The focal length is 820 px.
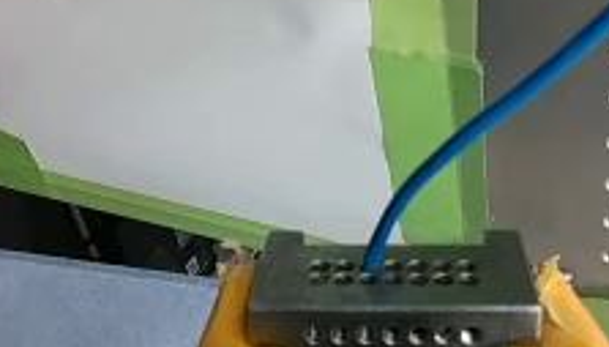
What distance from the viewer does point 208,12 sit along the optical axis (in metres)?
0.343

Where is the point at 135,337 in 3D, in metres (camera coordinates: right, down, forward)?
(-0.097, 0.095, 0.485)

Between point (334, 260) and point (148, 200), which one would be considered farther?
point (148, 200)

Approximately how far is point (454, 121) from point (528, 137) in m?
0.029

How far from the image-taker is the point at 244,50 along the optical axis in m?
0.347

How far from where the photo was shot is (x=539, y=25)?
0.267 meters

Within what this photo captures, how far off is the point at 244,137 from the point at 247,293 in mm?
270

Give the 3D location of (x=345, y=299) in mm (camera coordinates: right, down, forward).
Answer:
(6, 18, 115)

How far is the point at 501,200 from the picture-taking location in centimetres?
33.2

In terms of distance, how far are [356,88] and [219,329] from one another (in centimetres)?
21.9

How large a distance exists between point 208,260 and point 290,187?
641mm

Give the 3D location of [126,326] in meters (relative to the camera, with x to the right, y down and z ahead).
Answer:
(-0.101, 0.088, 0.482)

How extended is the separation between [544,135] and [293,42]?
0.343ft

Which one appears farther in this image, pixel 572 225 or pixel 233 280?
pixel 572 225

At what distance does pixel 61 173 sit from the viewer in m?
0.503

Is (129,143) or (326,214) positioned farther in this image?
(129,143)

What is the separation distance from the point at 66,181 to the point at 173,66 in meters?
0.158

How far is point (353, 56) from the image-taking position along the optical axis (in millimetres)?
315

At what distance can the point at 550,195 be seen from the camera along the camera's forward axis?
316 mm

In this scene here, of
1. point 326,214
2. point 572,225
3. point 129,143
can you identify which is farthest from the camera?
point 129,143

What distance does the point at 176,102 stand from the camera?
399 millimetres

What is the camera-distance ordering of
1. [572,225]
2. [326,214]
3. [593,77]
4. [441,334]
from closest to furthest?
[441,334] < [593,77] < [572,225] < [326,214]

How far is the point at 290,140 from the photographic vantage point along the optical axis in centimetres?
37.2
